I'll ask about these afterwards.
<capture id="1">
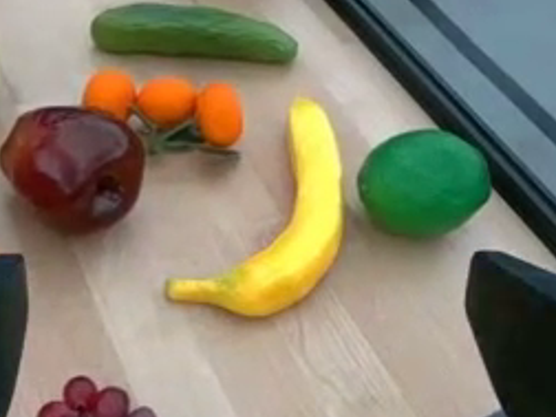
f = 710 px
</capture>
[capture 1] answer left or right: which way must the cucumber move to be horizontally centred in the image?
Right

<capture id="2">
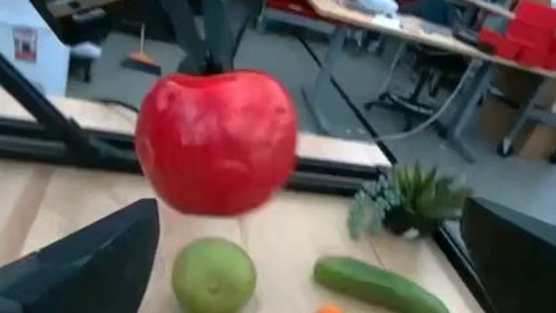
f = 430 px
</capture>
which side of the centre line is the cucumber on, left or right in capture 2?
Right

